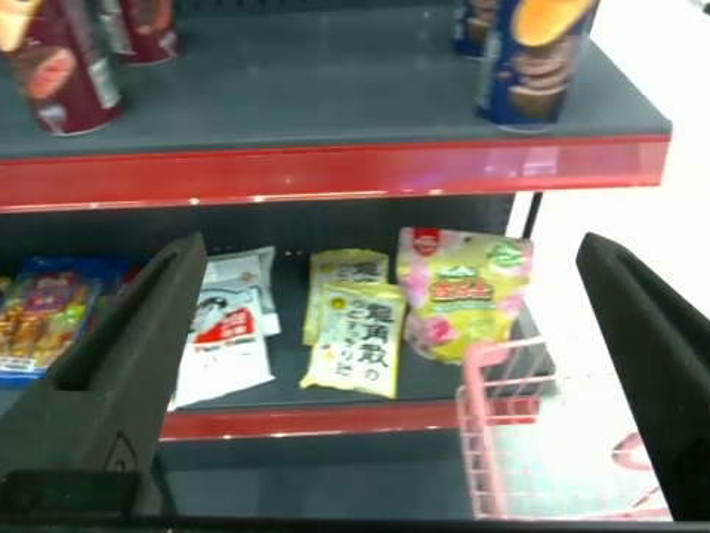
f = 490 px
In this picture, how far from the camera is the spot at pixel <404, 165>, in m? approximately 0.384 m
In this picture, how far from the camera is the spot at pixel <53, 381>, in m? approximately 0.079 m
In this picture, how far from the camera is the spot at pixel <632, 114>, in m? approximately 0.391 m
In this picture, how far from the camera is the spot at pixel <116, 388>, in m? approximately 0.079 m
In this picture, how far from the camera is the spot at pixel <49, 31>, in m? approximately 0.336 m
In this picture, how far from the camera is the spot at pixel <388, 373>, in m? approximately 0.693 m
